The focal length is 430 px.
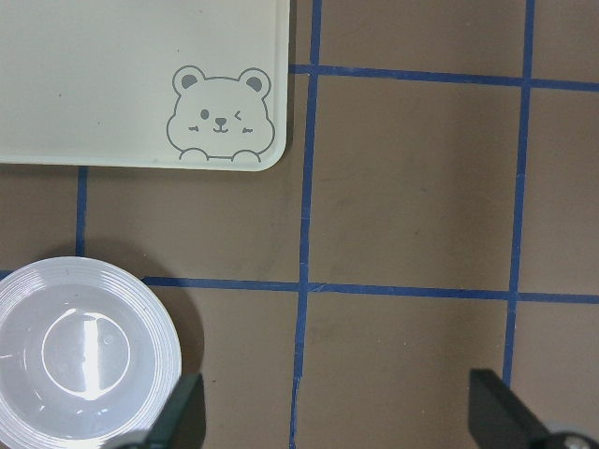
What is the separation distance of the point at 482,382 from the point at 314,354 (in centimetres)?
36.7

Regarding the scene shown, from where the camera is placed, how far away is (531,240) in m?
0.489

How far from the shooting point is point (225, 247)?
18.79 inches

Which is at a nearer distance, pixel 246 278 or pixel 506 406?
pixel 506 406

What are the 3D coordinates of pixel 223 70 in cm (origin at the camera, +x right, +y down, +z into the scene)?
(-8.8, -16.3, 46.7)

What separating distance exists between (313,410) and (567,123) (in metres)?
0.432

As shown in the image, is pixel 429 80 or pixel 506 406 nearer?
pixel 506 406

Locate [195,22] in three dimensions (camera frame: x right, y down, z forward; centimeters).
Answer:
(-11.8, -21.3, 46.3)

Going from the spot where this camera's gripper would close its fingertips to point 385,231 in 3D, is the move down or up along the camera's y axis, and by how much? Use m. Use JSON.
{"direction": "up", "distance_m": 0.049}

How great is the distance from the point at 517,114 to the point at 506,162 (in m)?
0.054

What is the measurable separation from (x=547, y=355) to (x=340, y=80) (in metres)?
0.391

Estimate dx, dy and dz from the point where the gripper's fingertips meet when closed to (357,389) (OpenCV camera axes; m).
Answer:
(0.049, 0.130, 0.330)

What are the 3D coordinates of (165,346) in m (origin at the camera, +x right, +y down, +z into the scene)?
(-0.147, 0.132, 0.455)

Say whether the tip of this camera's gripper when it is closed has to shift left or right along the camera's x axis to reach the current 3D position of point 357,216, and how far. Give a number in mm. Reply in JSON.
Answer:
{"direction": "right", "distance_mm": 47}

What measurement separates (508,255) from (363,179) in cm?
18.6

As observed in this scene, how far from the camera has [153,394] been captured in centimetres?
46.1

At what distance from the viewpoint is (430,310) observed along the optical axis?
48.8 cm

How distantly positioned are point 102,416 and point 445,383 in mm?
382

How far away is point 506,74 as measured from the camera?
47.9 cm

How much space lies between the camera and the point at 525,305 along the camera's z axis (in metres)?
0.492

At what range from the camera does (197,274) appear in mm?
478

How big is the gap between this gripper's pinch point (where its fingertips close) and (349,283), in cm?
32.7

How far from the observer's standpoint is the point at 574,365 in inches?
19.57

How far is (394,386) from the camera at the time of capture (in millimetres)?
491
